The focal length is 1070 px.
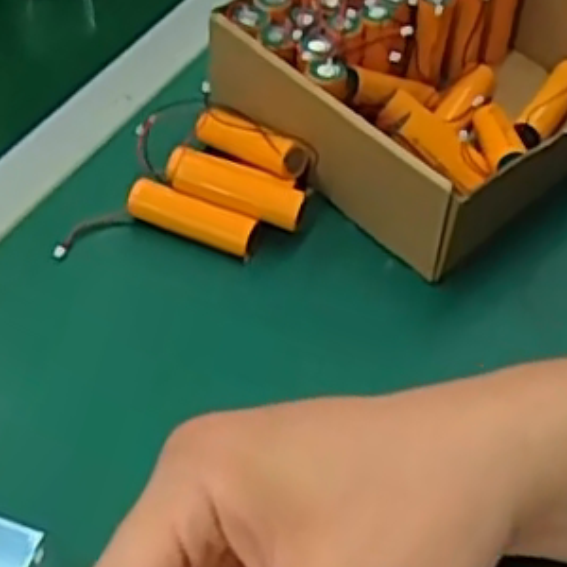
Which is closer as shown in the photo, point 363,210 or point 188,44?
point 363,210

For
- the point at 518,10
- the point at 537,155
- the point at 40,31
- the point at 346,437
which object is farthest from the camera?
the point at 40,31

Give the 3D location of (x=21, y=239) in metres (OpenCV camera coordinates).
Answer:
(-0.138, -0.024, 0.573)

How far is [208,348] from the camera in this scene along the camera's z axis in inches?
22.13

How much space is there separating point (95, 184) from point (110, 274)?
0.06 meters

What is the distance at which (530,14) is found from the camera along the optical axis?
629 mm

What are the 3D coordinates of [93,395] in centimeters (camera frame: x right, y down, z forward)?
(-9.6, 5.6, 55.6)

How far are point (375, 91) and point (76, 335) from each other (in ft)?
0.68

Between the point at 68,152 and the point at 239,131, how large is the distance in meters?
0.11

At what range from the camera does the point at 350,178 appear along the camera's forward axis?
0.56 meters

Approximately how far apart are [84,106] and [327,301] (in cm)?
19.3

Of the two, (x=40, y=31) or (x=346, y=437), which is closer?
(x=346, y=437)

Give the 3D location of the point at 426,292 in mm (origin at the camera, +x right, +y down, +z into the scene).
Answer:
(76, 5, 570)

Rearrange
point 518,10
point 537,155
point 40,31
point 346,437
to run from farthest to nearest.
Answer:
1. point 40,31
2. point 518,10
3. point 537,155
4. point 346,437

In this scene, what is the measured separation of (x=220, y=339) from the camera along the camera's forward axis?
563mm

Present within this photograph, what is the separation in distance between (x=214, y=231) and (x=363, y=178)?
84mm

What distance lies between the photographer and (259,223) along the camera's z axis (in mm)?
567

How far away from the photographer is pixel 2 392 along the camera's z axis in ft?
1.80

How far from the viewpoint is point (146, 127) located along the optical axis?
597mm

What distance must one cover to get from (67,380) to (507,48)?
339 mm

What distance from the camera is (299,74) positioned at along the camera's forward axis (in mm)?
555

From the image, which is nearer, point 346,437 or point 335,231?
point 346,437

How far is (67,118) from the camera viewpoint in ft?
2.06
